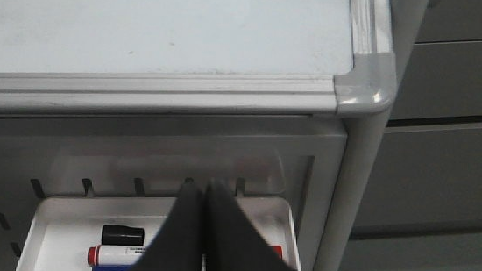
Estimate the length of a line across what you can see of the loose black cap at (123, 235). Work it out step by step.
Actual size ≈ 3.2 cm
Endpoints: (102, 235), (144, 235)
Size in the image = 144 - 102 = 42 px
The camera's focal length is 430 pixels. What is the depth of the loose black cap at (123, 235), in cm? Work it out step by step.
Depth = focal length × actual size / size in the image = 430 × 3.2 / 42 = 32.8 cm
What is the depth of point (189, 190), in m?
0.11
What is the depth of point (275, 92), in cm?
22.0
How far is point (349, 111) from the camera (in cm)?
21.9
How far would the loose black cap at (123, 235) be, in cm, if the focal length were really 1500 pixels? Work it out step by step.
Depth = focal length × actual size / size in the image = 1500 × 3.2 / 42 = 114.3 cm
